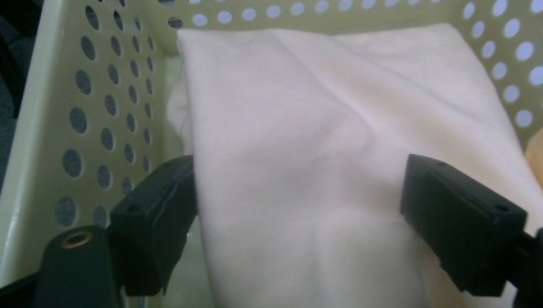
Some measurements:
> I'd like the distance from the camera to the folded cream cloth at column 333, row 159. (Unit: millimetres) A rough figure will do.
94 millimetres
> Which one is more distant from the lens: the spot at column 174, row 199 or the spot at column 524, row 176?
the spot at column 524, row 176
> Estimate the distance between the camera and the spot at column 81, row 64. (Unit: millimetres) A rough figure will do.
95 millimetres
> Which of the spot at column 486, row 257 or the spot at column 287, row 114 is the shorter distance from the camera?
the spot at column 486, row 257
